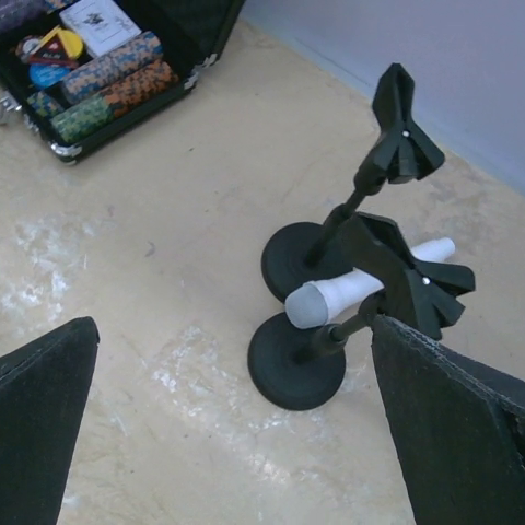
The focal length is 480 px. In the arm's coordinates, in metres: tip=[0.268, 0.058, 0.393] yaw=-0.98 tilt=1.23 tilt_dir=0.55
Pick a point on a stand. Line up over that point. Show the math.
Stand: at (301, 257)
Spot straight below the gripper: (195, 442)
Error right in the image ≈ 0.117 m
Error up in the image ≈ 0.202 m
Image right, in the arm's axes = (cos(yaw), sin(yaw)) = (cos(-0.98), sin(-0.98)) = (0.557, -0.830)
Image up, in the arm's axes = (-sin(yaw), cos(yaw)) = (0.830, 0.557)
Move = error right × image right + error up × image up = 0.117 × (0.557, -0.830) + 0.202 × (0.830, 0.557) = (0.233, 0.015) m
Target = tip + move = (0.268, 0.058) + (0.233, 0.015) = (0.501, 0.073) m
Distance to move = √(0.233² + 0.015²) = 0.233 m
Lined up before the move (within 0.02 m)? 0.233 ≥ 0.02, so no
